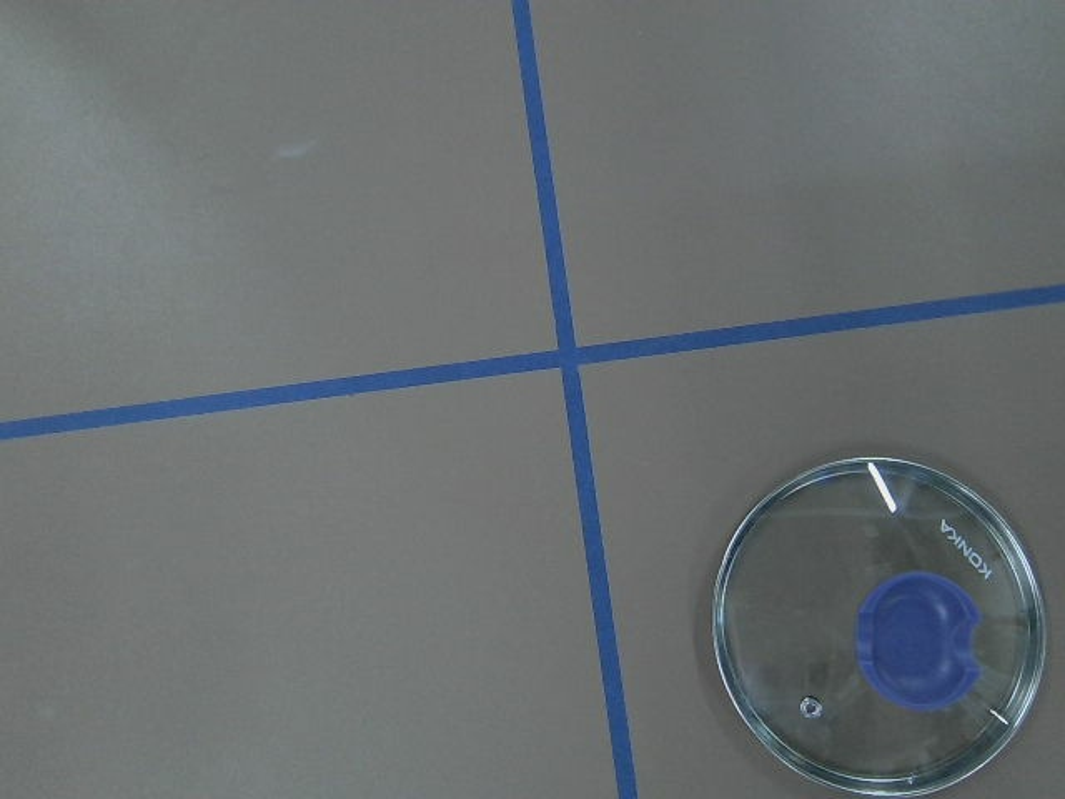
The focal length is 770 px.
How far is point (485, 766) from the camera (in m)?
0.42
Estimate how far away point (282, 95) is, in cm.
46.1
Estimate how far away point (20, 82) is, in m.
0.47
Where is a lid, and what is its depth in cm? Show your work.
Location: (882, 640)
Edge pixels: (714, 626), (1044, 626)
Size in the image = 1044 − 714 = 330 px
Real size ≈ 17.4 cm
Distance = focal length × real size / size in the image = 770 × 17.4 / 330 = 40.6 cm
